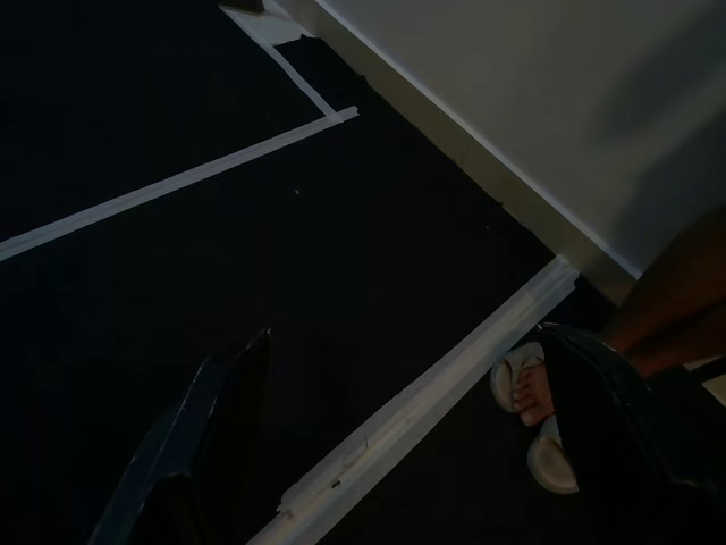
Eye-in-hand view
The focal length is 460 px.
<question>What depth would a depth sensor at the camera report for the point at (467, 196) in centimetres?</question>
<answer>115.8</answer>
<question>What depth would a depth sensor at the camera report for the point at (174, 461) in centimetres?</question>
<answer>6.7</answer>
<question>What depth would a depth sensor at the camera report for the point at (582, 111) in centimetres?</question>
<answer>91.5</answer>
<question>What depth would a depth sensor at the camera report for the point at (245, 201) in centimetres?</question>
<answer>100.0</answer>
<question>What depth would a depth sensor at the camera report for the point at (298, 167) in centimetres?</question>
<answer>108.6</answer>
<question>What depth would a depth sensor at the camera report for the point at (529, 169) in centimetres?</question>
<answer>107.6</answer>
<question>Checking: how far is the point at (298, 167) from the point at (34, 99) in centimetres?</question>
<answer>60.0</answer>
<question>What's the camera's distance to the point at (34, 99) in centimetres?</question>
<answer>102.0</answer>
